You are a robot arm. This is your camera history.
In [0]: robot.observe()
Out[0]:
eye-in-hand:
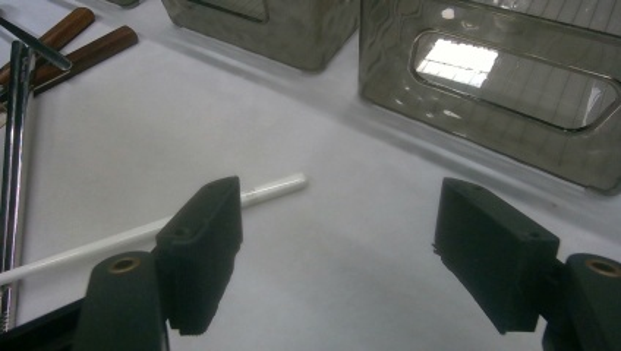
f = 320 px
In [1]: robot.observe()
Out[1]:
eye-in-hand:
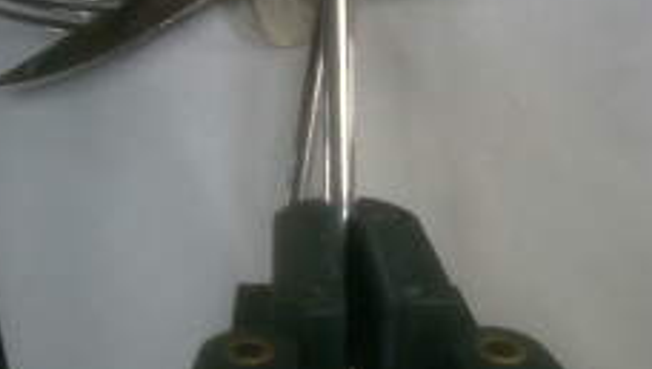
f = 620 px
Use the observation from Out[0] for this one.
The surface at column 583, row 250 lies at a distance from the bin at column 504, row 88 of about 4.0 inches.
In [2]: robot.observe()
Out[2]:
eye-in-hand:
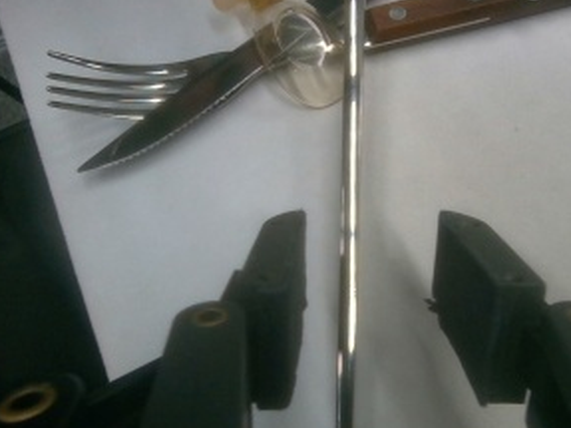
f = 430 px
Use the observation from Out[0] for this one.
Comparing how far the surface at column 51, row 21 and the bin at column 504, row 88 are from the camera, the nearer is the bin at column 504, row 88.
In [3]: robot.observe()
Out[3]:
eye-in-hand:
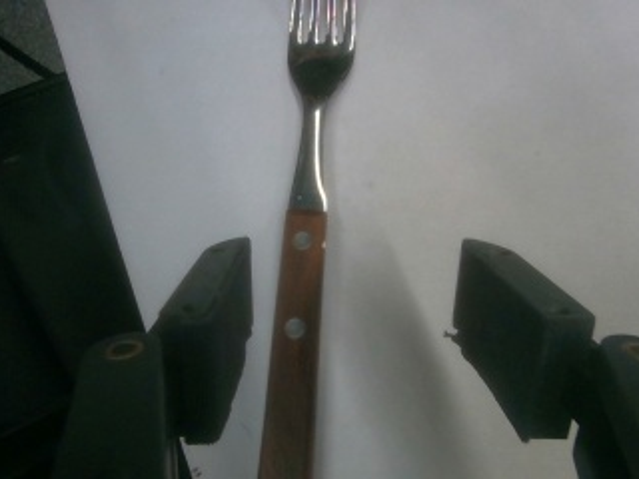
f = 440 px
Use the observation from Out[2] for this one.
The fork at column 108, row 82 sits 6.3 inches from the camera.
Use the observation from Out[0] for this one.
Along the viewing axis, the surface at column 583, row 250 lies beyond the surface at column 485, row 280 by 2.8 inches.
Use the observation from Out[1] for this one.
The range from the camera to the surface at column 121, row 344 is 5.7 inches.
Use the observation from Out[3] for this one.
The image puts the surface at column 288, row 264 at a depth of 5.5 inches.
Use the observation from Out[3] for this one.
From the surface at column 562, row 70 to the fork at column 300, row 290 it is 4.7 inches.
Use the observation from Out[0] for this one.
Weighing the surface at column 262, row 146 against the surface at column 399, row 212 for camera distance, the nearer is the surface at column 399, row 212.
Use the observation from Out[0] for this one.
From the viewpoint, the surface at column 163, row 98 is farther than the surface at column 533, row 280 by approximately 6.2 inches.
